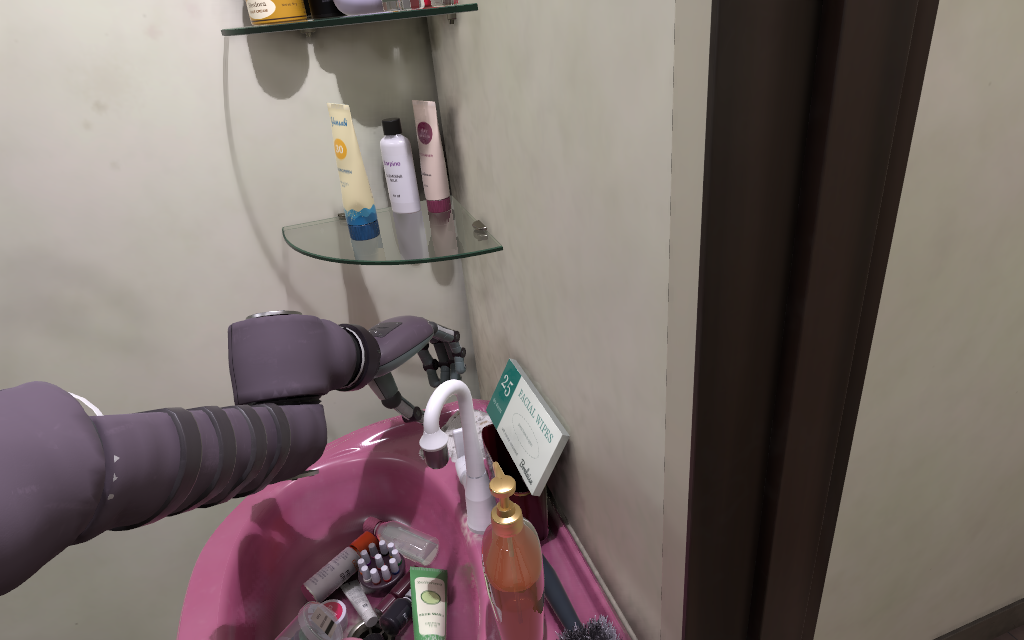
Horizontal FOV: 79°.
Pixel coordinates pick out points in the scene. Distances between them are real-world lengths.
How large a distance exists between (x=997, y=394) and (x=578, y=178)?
89.8 cm

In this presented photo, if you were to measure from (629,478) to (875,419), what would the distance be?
0.588m

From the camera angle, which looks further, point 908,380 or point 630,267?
point 908,380

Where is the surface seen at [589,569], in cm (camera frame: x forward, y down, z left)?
(61.7, 24.6, -7.6)

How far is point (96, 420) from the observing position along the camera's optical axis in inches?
11.51

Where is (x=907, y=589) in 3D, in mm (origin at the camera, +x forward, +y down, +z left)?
(1125, 485, -711)

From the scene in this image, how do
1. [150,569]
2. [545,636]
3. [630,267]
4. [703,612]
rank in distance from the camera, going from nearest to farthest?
[630,267] → [703,612] → [545,636] → [150,569]

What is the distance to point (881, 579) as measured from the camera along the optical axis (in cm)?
107.9

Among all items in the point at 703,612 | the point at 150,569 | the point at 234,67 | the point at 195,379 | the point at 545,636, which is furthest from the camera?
the point at 150,569

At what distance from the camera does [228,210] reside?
0.773 meters

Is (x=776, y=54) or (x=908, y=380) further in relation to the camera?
(x=908, y=380)

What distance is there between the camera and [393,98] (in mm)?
783

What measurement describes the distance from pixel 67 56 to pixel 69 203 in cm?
15.9

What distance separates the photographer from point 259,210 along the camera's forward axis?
2.576 ft

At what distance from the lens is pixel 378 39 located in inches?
29.51

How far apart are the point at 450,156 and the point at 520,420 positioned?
14.21 inches

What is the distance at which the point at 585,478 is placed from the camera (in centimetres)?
58.2

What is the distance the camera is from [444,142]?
0.826 m

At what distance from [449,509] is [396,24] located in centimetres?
58.3

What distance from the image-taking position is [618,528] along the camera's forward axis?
0.527 metres

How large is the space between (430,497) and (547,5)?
0.586 metres

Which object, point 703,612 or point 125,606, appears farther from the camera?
point 125,606

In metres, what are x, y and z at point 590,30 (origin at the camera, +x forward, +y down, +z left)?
(0.370, -0.171, -0.046)
